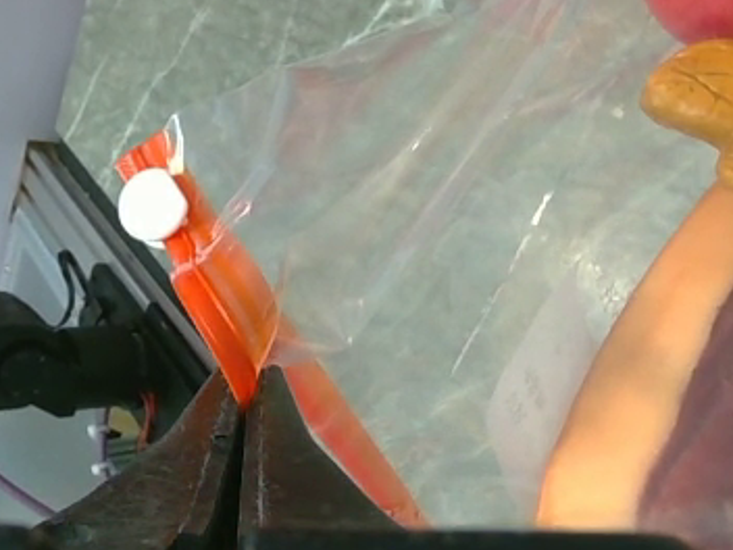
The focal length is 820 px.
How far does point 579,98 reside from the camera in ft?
1.175

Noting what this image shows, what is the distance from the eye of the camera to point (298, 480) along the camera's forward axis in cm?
9.0

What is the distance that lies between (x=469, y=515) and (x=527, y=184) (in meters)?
0.152

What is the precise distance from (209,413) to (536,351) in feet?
0.877

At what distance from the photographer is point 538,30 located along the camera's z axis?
37.4 centimetres

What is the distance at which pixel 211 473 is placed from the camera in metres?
0.091

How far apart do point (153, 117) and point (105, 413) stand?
0.798ft

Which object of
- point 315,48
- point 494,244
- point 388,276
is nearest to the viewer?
point 494,244

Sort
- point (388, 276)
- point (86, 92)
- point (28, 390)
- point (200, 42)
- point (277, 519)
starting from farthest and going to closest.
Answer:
point (86, 92) > point (200, 42) > point (28, 390) > point (388, 276) > point (277, 519)

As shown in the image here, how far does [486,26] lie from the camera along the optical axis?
396mm

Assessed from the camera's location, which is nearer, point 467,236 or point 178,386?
point 467,236

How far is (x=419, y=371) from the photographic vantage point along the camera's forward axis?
1.323 feet

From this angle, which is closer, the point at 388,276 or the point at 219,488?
the point at 219,488

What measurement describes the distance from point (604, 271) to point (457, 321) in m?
0.080

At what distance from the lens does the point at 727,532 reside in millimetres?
285

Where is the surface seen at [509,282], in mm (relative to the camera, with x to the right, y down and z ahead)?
(63, 3, 378)

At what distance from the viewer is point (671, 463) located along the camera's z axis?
28.6 cm

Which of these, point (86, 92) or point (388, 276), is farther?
point (86, 92)

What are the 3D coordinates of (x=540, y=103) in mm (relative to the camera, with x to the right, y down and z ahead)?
(76, -76, 372)

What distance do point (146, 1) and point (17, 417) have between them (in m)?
0.442

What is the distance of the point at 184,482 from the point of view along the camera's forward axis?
87 mm

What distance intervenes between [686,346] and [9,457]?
74.3 centimetres

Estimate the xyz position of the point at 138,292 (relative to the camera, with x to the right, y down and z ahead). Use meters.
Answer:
(-0.179, 0.014, 0.627)
